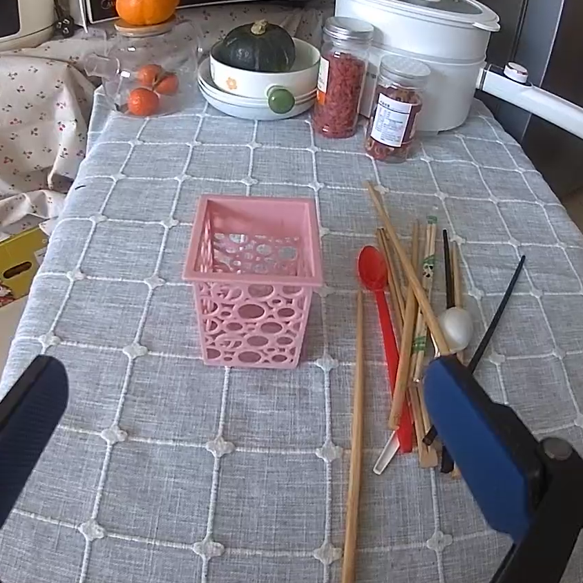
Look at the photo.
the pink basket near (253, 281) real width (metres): 0.075
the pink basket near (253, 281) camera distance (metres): 0.231
